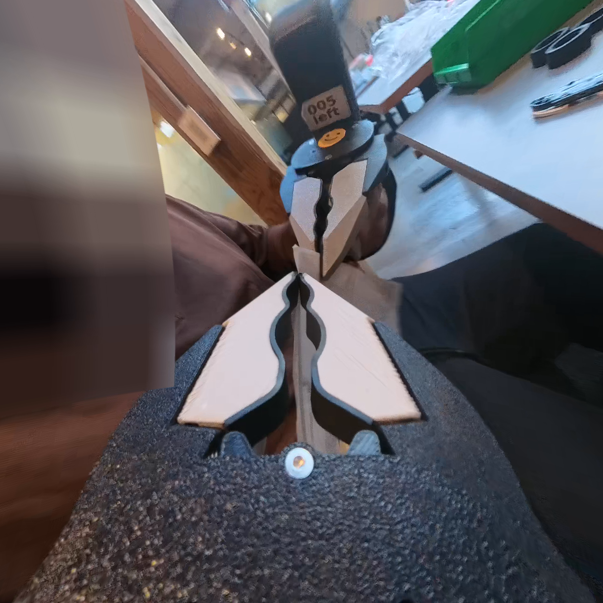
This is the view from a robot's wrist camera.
the thin tan paper bag near 368,294 z-depth: 7.6 inches
the table near 505,146 z distance from camera: 12.6 inches
z offset the surface at 97,456 from the surface at 169,426: 4.7 inches
the surface at 301,217-the green box near 505,39 closer to camera: the surface at 301,217
